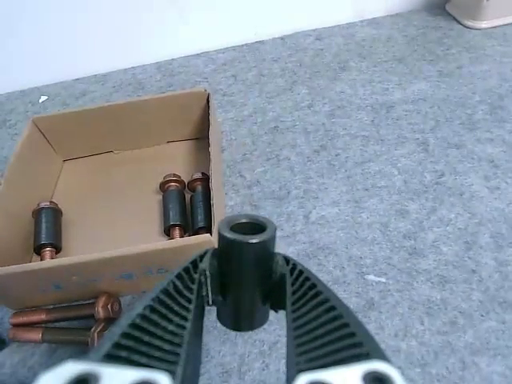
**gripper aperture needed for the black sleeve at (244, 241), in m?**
0.016 meters

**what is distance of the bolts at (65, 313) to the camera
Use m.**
0.238 meters

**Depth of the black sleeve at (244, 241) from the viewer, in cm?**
10.0 centimeters

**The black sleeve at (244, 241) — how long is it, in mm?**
37 millimeters

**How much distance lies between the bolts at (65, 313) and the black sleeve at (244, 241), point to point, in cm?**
19.7 centimeters

